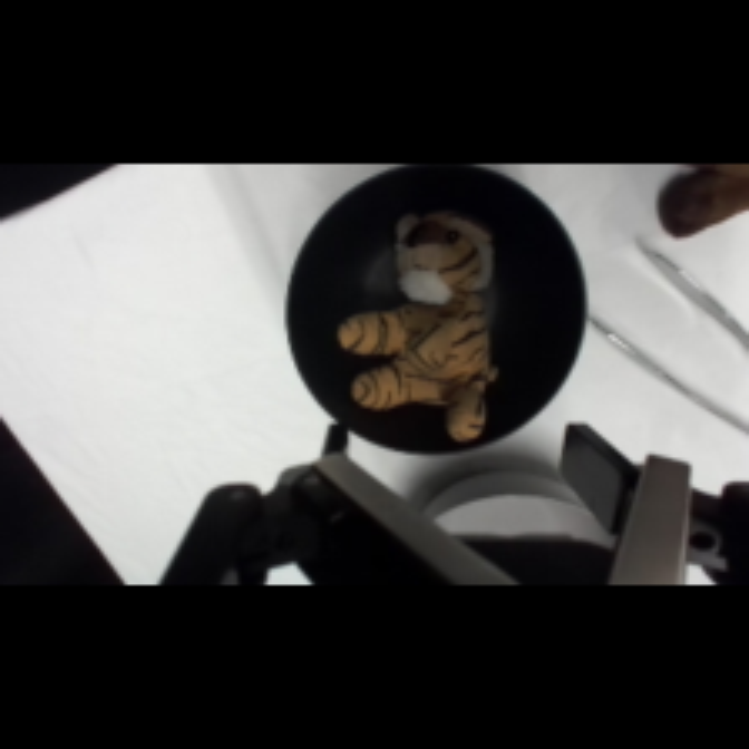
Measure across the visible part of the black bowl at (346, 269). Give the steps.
Real size ≈ 17.3 cm
Opposite edges: (289, 310), (583, 310)
Size in the image = 583 - 289 = 294 px
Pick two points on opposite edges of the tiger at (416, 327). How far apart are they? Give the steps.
Real size ≈ 12.1 cm
Opposite edges: (414, 219), (419, 403)
Size in the image = √((419 - 414)² + (403 - 219)²) = 184 px
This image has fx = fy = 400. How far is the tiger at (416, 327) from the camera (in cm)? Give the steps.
Depth = focal length × real size / size in the image = 400 × 12.1 / 184 = 26.3 cm
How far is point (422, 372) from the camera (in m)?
0.272
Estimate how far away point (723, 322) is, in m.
0.276
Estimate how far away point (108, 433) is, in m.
0.382
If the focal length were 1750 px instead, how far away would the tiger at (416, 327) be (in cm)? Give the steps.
Depth = focal length × real size / size in the image = 1750 × 12.1 / 184 = 115.1 cm
